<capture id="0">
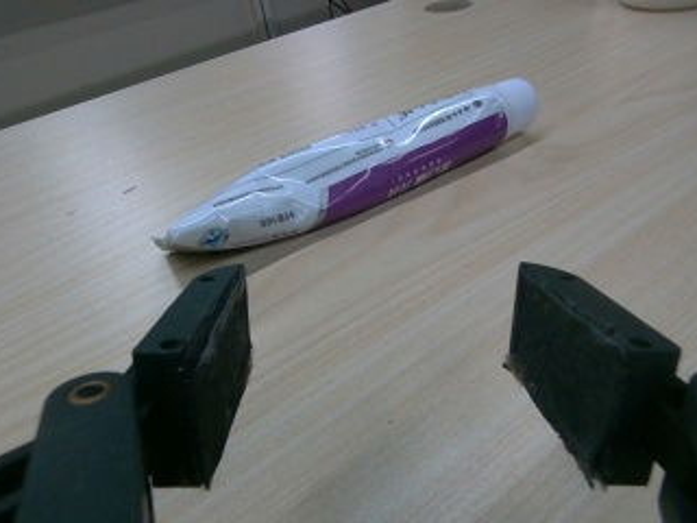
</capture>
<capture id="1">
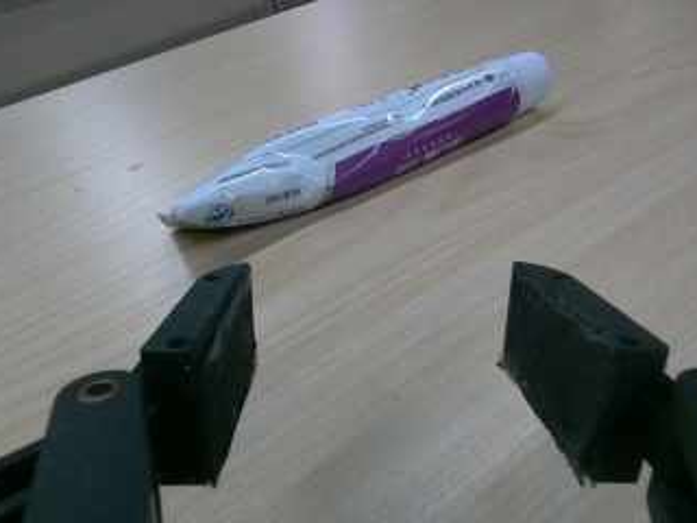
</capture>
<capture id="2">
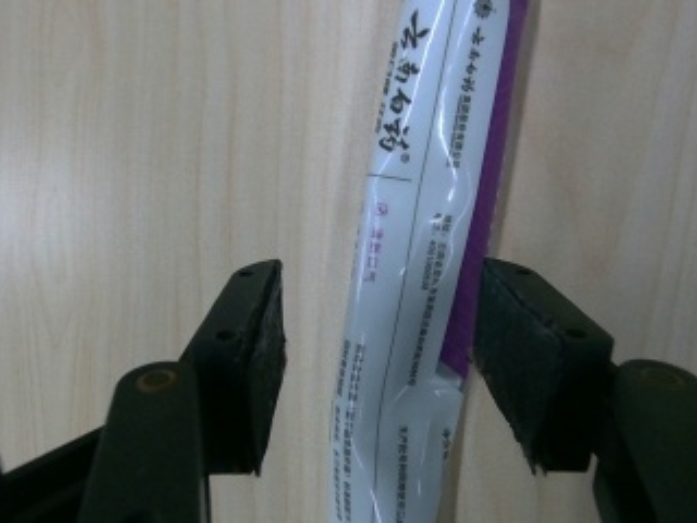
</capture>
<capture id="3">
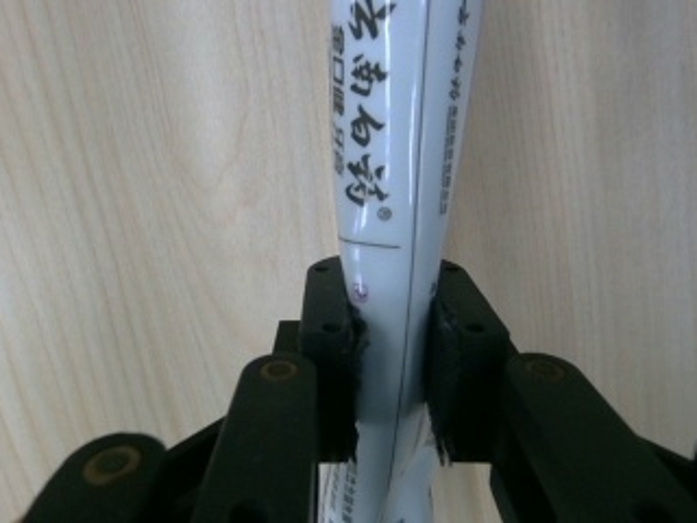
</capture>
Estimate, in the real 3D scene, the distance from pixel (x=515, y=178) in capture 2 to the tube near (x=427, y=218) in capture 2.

approximately 0.036 m

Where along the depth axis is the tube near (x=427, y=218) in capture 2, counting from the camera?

approximately 0.117 m

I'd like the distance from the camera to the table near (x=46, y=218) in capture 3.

approximately 0.171 m

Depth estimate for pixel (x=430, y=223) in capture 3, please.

approximately 0.067 m

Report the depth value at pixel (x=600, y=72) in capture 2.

approximately 0.127 m

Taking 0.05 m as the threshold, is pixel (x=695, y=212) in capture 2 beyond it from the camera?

yes

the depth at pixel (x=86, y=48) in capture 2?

approximately 0.174 m

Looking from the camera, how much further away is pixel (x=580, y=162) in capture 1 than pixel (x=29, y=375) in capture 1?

approximately 0.048 m

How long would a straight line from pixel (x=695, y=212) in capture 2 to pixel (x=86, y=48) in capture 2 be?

approximately 0.207 m

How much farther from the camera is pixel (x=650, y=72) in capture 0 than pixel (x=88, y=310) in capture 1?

0.111 m

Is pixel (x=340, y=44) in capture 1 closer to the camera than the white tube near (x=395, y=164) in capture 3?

no

